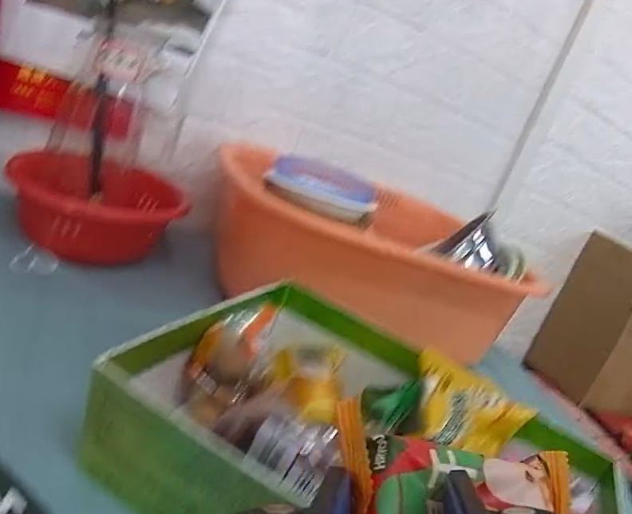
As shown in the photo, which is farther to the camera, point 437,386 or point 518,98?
point 518,98

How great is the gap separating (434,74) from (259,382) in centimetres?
50.5

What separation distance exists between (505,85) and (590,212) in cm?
27.4

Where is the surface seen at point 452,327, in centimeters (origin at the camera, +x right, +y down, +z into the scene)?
(12.5, 6.4, 53.0)

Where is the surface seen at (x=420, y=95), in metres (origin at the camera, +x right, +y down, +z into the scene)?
(0.124, -0.202, 0.707)

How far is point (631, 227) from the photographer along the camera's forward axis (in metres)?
0.906

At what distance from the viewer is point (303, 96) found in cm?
66.6

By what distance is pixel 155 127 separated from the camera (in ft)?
1.949

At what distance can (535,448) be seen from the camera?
38.0cm

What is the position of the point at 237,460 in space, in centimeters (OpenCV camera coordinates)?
(-3.4, 8.2, 23.4)

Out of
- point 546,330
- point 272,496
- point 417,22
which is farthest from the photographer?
point 546,330

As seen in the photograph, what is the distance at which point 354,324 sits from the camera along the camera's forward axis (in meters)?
0.428

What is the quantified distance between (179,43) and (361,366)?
0.376 meters

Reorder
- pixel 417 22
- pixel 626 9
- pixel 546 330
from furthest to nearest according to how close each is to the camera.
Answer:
pixel 546 330
pixel 626 9
pixel 417 22

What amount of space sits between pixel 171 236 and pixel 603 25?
643 mm

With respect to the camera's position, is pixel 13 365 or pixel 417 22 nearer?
pixel 13 365

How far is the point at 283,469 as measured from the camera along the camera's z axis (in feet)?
0.799

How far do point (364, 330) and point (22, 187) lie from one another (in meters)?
0.310

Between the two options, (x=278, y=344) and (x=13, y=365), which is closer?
(x=13, y=365)

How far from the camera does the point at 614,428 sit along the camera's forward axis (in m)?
0.788

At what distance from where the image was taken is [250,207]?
1.594 feet

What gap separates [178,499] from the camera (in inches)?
9.95

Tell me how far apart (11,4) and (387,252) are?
0.448m
